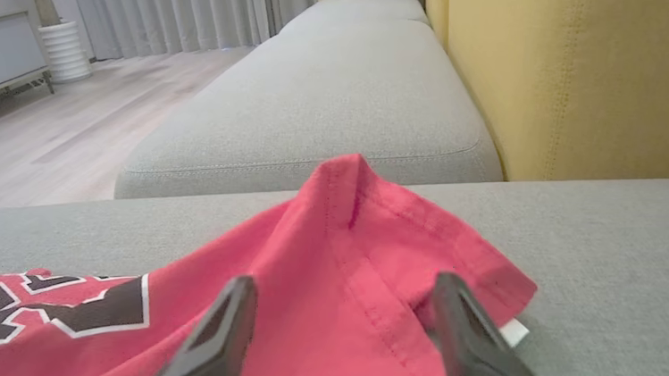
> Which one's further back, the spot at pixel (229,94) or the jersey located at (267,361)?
The spot at pixel (229,94)
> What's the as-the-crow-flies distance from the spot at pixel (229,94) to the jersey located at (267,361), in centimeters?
67.2 centimeters
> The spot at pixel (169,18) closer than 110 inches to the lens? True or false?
False
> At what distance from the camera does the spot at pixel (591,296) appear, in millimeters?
240 millimeters
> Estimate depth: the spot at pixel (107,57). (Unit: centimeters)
396.6 centimeters
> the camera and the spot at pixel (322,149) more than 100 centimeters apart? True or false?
False
